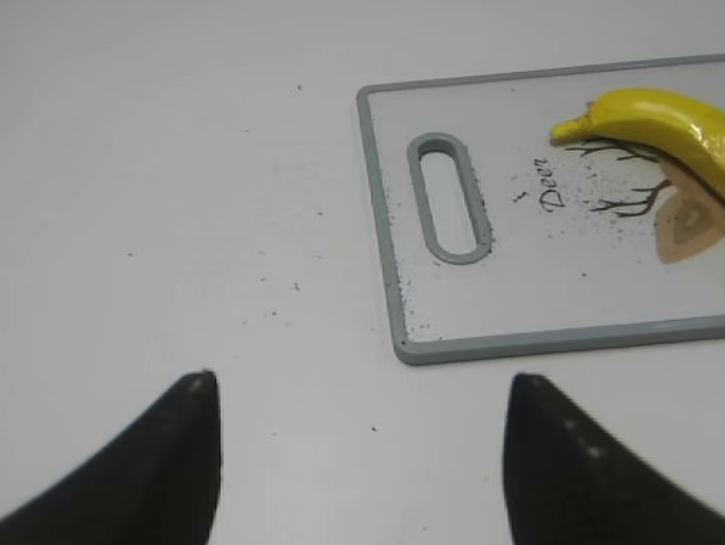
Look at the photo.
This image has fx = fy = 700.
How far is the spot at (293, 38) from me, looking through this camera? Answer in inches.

21.9 inches

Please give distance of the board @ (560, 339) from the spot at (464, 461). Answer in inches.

3.4 inches

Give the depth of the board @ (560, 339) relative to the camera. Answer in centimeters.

38.1 centimeters

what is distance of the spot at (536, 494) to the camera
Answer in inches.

4.6 inches

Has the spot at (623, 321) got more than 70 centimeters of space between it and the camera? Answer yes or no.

no

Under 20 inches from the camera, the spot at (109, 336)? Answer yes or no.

yes

